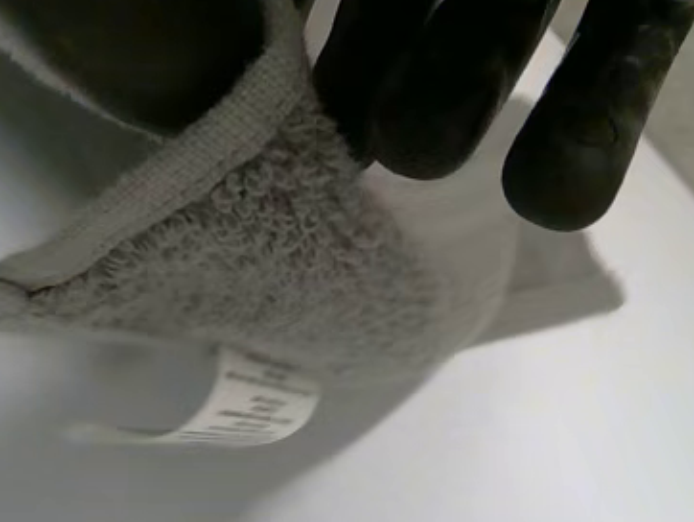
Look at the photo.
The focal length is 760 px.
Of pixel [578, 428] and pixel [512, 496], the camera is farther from pixel [578, 428].
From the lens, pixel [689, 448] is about 392 mm away.
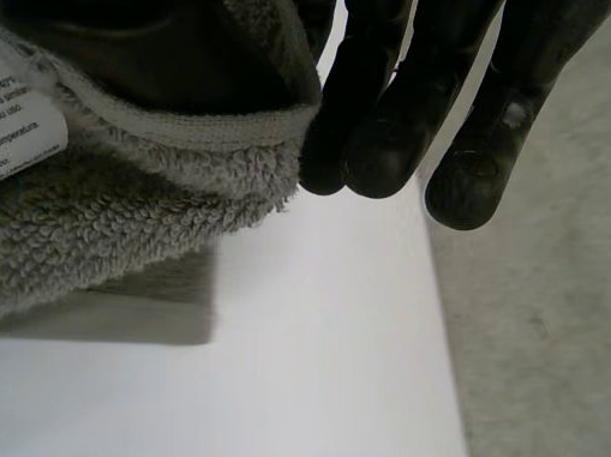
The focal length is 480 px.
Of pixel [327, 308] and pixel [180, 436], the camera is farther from pixel [327, 308].
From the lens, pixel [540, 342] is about 527 mm away.
